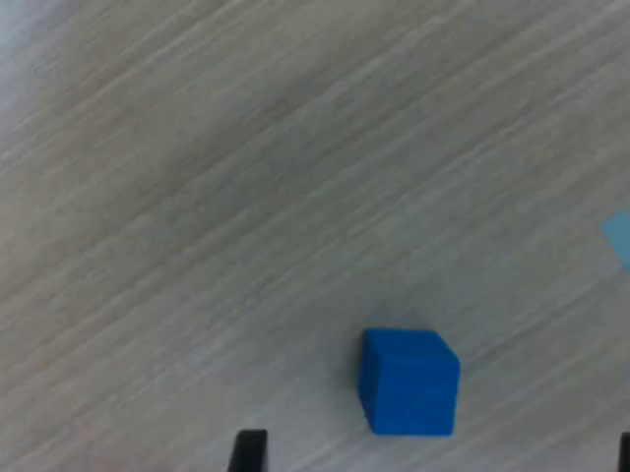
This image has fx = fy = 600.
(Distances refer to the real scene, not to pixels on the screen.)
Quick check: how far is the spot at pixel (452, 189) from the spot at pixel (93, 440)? Roughly 0.147 metres.
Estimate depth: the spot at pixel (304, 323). Roughly 0.203 metres.
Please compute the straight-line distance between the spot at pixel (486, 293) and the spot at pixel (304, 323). Roughly 0.063 metres.
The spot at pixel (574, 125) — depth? Roughly 0.197 metres.
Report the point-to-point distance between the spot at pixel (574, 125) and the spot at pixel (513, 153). Roughly 0.022 metres.
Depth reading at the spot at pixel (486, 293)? Roughly 0.207 metres.
